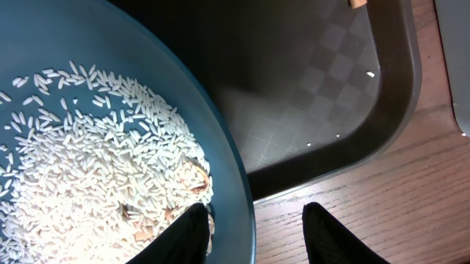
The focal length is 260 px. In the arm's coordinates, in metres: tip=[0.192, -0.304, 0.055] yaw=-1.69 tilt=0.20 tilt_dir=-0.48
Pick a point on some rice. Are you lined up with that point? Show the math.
Rice: at (107, 181)
Where the gripper would land: (244, 154)
Offset right in the image ~ -0.073 m
Offset up in the image ~ -0.006 m
Image right, in the arm's axes = (cos(yaw), sin(yaw)) = (cos(-1.69), sin(-1.69)) = (-0.119, -0.993)
Image up, in the arm's axes = (-sin(yaw), cos(yaw)) = (0.993, -0.119)
Move = offset right * image right + offset up * image up = -0.073 * (-0.119, -0.993) + (-0.006) * (0.993, -0.119) = (0.003, 0.073) m
Target = tip + move = (0.192, -0.304) + (0.003, 0.073) = (0.195, -0.231) m
Length of the move = sqrt(0.003**2 + 0.073**2) = 0.073 m
Lined up (within 0.02 m)? 0.073 >= 0.02, so no
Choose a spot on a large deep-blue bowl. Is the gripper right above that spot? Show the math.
Large deep-blue bowl: at (61, 26)
Where the gripper would land: (244, 154)
Offset right in the image ~ -0.083 m
Offset up in the image ~ 0.071 m
Image right, in the arm's axes = (cos(yaw), sin(yaw)) = (cos(-1.69), sin(-1.69)) = (-0.119, -0.993)
Image up, in the arm's axes = (-sin(yaw), cos(yaw)) = (0.993, -0.119)
Move = offset right * image right + offset up * image up = -0.083 * (-0.119, -0.993) + 0.071 * (0.993, -0.119) = (0.080, 0.074) m
Target = tip + move = (0.192, -0.304) + (0.080, 0.074) = (0.272, -0.230) m
Length of the move = sqrt(0.080**2 + 0.074**2) = 0.109 m
Lined up (within 0.02 m)? 0.109 >= 0.02, so no
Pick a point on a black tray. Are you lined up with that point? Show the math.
Black tray: at (275, 44)
Where the gripper would land: (244, 154)
Offset right in the image ~ 0.017 m
Offset up in the image ~ 0.063 m
Image right, in the arm's axes = (cos(yaw), sin(yaw)) = (cos(-1.69), sin(-1.69)) = (-0.119, -0.993)
Image up, in the arm's axes = (-sin(yaw), cos(yaw)) = (0.993, -0.119)
Move = offset right * image right + offset up * image up = 0.017 * (-0.119, -0.993) + 0.063 * (0.993, -0.119) = (0.061, -0.024) m
Target = tip + move = (0.192, -0.304) + (0.061, -0.024) = (0.253, -0.328) m
Length of the move = sqrt(0.061**2 + (-0.024)**2) = 0.066 m
Lined up (within 0.02 m)? 0.066 >= 0.02, so no
